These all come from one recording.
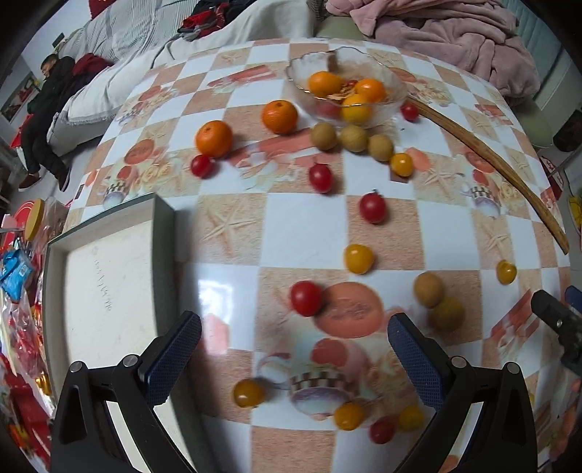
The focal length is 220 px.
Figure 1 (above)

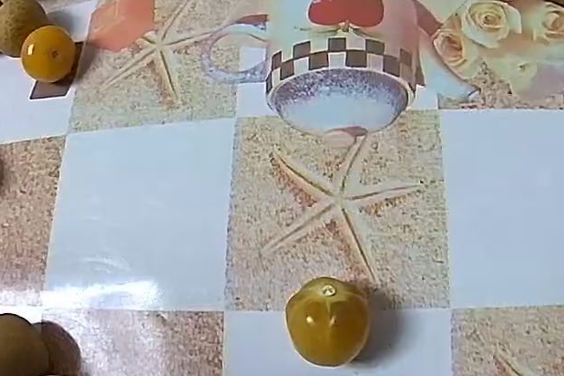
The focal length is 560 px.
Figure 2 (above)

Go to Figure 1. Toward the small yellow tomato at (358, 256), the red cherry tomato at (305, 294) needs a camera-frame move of 3.5 centimetres right, 2.2 centimetres up and 1.0 centimetres forward.
